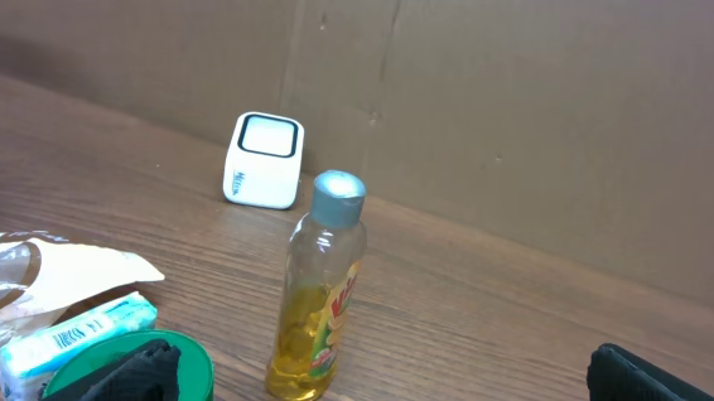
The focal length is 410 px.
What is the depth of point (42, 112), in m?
0.614
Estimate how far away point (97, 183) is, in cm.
47.5
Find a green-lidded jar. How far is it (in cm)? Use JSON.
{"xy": [197, 373], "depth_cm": 19.3}
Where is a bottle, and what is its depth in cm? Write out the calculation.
Pixel: (328, 238)
Endpoints: (285, 280), (348, 295)
Size in pixels = √((348 - 285)² + (295 - 280)²) = 65 px
Real size ≈ 3.9 cm
Depth = focal length · real size / size in pixels = 410 · 3.9 / 65 = 24.6 cm
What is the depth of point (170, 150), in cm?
60.9
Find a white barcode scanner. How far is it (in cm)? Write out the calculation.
Pixel: (264, 155)
Endpoints: (227, 155), (300, 165)
Size in pixels = √((300 - 227)² + (165 - 155)²) = 74 px
Real size ≈ 8.7 cm
Depth = focal length · real size / size in pixels = 410 · 8.7 / 74 = 48.2 cm
